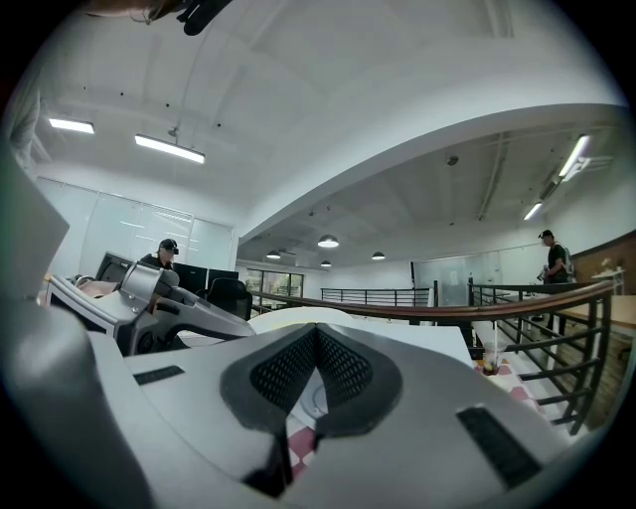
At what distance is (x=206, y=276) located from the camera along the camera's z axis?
54.68 inches

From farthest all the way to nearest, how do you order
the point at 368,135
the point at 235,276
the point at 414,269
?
the point at 414,269
the point at 235,276
the point at 368,135

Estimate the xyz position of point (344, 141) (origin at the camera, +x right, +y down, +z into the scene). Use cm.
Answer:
(27.0, -122.1, 141.6)

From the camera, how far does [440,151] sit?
1892 millimetres

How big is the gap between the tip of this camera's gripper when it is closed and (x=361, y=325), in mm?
374

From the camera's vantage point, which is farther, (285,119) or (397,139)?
(285,119)

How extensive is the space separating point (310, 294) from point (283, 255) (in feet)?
6.341

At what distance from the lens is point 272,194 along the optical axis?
2443mm

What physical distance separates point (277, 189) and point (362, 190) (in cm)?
192.2

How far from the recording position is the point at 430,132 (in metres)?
0.759

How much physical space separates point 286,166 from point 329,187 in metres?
1.264

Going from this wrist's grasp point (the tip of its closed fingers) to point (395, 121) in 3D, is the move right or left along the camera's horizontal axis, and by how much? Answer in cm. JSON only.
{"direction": "right", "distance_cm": 67.3}

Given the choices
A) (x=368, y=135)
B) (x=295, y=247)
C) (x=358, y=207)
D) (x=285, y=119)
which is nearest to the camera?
(x=368, y=135)

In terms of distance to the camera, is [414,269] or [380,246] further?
[380,246]

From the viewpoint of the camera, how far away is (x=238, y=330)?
0.420 ft

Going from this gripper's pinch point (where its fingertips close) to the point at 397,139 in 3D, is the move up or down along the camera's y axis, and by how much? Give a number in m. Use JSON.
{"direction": "up", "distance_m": 0.957}

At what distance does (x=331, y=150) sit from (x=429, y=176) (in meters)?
2.403

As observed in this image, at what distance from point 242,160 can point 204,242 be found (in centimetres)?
195.6

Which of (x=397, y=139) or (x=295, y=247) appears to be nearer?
(x=397, y=139)

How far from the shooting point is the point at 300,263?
238.68 inches

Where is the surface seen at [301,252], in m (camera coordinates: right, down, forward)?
(-0.738, -0.043, 6.112)

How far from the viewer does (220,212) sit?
2.948 metres

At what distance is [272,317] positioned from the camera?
0.719ft

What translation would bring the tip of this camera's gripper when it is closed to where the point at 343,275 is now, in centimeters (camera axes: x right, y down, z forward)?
(99.8, 90.2, 607.8)

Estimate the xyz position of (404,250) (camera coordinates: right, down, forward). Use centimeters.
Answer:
(293.7, -10.5, 477.1)

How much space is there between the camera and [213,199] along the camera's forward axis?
284.2 cm

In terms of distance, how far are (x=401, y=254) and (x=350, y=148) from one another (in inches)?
176.11
